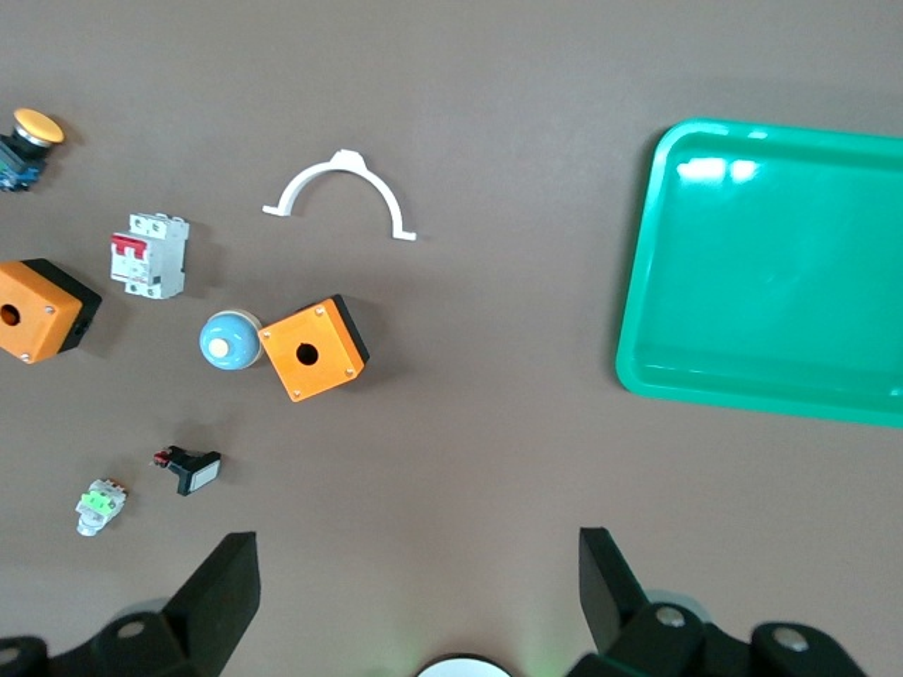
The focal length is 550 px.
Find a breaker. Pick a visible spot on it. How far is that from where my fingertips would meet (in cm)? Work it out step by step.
Where the fingertips would meet: pixel (418, 539), depth ≈ 16.4 cm
Breaker: pixel (148, 253), depth ≈ 50.3 cm
Forward = object depth - fingertip depth = 50.3 - 16.4 = 33.9 cm
Right of the fingertips ≈ -27.3 cm
Down from the fingertips ≈ -14.1 cm
Distance = √(forward² + right² + down²) = √(33.9² + (-27.3)² + (-14.1)²) = 45.8 cm
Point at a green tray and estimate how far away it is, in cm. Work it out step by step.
Pixel: (766, 292)
Edge pixels: (757, 409), (788, 129)
Span in pixels = √((788 - 757)² + (409 - 129)²) = 282 px
Real span ≈ 26.2 cm
Depth = focal length · real span / span in pixels = 550 · 26.2 / 282 = 51.1 cm
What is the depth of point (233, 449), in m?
0.622
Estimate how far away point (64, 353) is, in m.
0.606
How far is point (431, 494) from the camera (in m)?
0.621
